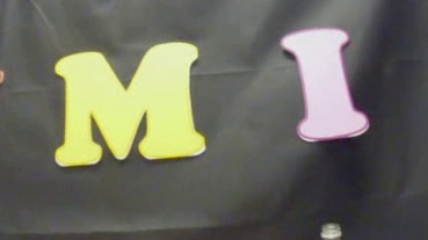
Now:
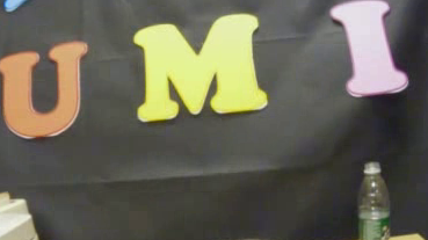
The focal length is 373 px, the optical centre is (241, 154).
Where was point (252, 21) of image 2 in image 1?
[191, 51]
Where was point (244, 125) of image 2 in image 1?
[177, 173]
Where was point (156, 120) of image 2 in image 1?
[75, 164]
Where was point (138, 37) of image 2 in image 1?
[60, 66]
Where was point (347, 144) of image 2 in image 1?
[297, 195]
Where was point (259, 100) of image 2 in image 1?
[195, 144]
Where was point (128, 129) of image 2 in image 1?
[45, 173]
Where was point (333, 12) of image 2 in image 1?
[284, 42]
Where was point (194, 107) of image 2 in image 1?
[119, 151]
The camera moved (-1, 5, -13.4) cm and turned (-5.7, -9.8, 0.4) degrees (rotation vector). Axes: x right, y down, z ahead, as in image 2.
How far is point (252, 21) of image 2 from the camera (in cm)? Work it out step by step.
Same point in image 1: (191, 51)
Lens distortion: too large to triangulate
Depth by eye ≈ 95.1 cm
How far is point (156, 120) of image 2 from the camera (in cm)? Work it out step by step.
Same point in image 1: (75, 164)
Lens distortion: too large to triangulate
Depth by eye ≈ 97.8 cm
